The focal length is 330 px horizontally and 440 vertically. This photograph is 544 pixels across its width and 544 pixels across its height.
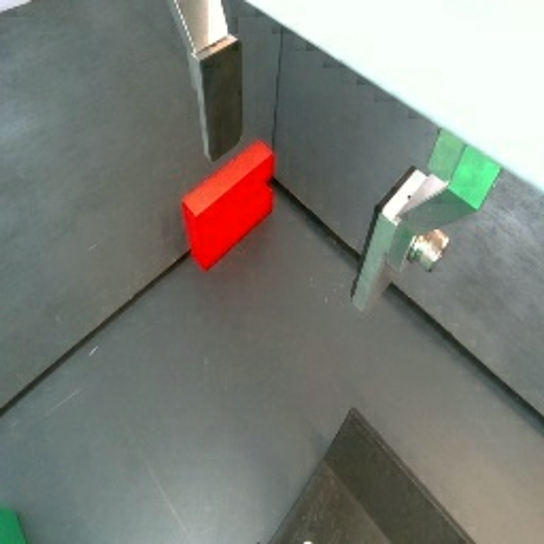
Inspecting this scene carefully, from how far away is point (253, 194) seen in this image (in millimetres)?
354

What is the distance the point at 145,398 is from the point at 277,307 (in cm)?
13.7

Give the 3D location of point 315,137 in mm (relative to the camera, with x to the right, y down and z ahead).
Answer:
(57, -118, 381)

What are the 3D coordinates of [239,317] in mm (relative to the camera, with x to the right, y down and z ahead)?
(-26, 32, 327)

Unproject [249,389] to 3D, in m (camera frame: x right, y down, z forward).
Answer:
(-0.014, 0.076, 0.293)

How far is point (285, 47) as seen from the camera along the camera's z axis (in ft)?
1.324

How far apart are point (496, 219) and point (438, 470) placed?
0.560 ft

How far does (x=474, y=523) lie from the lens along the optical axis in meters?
0.246

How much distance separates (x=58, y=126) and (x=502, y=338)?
0.414 metres

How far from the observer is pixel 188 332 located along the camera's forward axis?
1.046 feet

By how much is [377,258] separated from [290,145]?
305 millimetres

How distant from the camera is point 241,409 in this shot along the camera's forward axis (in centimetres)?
28.5

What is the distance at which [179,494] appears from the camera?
0.254 metres

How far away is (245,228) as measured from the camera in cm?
37.0

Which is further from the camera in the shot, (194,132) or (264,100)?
(264,100)

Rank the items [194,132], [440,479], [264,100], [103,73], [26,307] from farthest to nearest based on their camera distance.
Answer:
[264,100] > [194,132] > [103,73] > [26,307] > [440,479]

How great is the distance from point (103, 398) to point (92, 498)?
60 millimetres

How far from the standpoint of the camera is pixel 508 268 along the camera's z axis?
288 mm

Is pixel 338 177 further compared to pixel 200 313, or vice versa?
pixel 338 177

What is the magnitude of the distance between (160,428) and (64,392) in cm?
9.1

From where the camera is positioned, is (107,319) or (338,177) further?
(338,177)

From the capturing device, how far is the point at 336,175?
367 mm

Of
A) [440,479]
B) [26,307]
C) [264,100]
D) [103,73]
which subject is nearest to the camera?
[440,479]
